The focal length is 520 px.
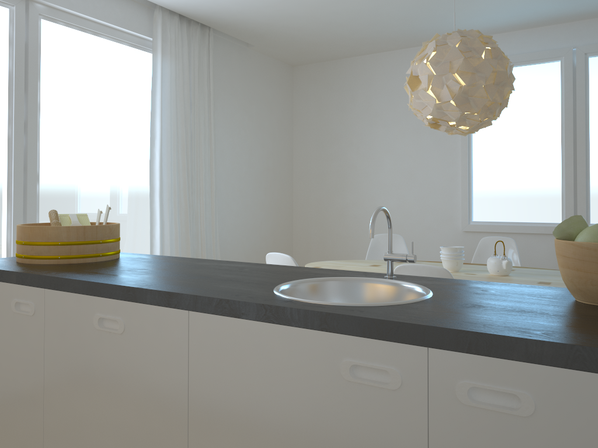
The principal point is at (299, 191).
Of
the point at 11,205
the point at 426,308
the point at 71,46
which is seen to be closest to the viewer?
the point at 426,308

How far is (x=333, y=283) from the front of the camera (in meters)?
1.51

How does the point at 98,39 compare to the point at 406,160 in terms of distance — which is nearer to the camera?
the point at 98,39

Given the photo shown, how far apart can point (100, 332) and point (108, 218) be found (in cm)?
255

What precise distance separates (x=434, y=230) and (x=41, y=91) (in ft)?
11.6

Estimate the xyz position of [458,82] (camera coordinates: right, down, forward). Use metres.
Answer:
(0.90, -0.61, 2.90)

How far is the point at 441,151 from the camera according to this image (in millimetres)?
4965

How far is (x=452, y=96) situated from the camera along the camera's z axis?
9.66 feet

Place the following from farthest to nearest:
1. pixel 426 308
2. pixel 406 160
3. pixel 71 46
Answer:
pixel 406 160 > pixel 71 46 > pixel 426 308

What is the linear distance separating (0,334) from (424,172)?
4.06 m

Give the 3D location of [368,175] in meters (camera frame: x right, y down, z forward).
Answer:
(0.72, -0.16, 5.36)

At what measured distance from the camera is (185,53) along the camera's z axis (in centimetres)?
431

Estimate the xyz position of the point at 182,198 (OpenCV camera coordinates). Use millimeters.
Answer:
(-950, 59, 4214)

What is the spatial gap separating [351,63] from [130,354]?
4.59 m

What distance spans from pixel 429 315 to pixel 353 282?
1.61 feet

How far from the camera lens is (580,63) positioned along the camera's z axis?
4.31m

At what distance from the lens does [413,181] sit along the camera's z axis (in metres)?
5.10

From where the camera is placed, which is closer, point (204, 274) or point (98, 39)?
point (204, 274)

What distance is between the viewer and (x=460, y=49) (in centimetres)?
291

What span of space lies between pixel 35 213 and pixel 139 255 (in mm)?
1559

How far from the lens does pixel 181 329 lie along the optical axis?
4.21 ft

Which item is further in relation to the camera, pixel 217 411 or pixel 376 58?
pixel 376 58

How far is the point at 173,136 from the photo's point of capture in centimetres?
416
